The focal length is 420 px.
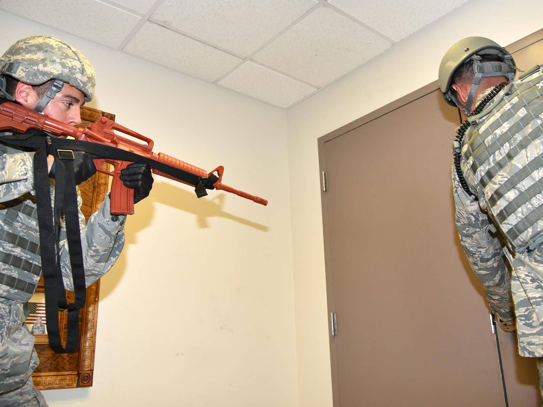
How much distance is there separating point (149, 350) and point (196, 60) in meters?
1.81

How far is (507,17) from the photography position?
2.05 m

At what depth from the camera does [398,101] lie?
2472mm

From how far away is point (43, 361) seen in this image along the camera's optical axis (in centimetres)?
200

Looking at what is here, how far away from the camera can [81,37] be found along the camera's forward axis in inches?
99.0

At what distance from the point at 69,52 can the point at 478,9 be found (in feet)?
6.56

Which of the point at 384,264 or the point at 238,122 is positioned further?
the point at 238,122

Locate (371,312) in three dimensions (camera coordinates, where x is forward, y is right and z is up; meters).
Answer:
(2.43, 0.59, -0.64)

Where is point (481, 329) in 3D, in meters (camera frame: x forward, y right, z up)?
(1.91, 0.98, -0.59)

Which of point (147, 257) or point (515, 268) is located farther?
point (147, 257)

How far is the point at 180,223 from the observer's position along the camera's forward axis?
2.63m

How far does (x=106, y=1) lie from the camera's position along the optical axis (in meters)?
2.25

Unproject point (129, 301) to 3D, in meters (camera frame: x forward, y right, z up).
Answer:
(2.34, -0.78, -0.54)

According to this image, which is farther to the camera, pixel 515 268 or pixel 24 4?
pixel 24 4

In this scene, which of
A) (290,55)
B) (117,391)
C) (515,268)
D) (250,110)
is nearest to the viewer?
(515,268)

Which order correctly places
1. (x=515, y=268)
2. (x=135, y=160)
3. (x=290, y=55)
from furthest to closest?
(x=290, y=55)
(x=135, y=160)
(x=515, y=268)

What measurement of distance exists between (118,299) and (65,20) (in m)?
1.57

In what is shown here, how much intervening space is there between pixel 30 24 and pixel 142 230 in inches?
50.7

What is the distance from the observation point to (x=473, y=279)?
197 cm

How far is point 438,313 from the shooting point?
6.87 ft

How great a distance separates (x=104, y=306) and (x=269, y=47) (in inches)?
70.8

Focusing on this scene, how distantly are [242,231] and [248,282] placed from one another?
0.35 m

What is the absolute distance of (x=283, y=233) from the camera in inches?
123
